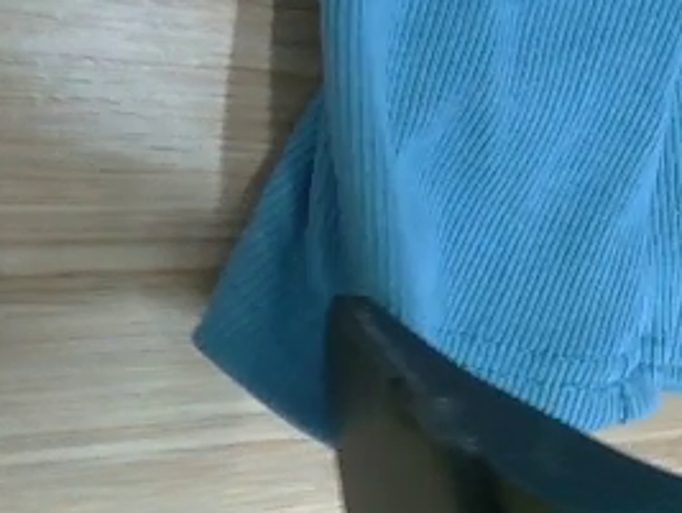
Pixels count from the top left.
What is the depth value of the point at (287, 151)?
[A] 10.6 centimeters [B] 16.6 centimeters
[B]

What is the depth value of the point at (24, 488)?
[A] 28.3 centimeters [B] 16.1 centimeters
[B]

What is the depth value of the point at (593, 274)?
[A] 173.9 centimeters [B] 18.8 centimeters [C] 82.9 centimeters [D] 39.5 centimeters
[B]

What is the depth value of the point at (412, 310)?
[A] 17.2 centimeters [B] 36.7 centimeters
[A]

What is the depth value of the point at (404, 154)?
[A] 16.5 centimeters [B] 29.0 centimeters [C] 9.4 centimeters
[A]

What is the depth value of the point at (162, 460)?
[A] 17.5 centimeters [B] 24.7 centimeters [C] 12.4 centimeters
[A]

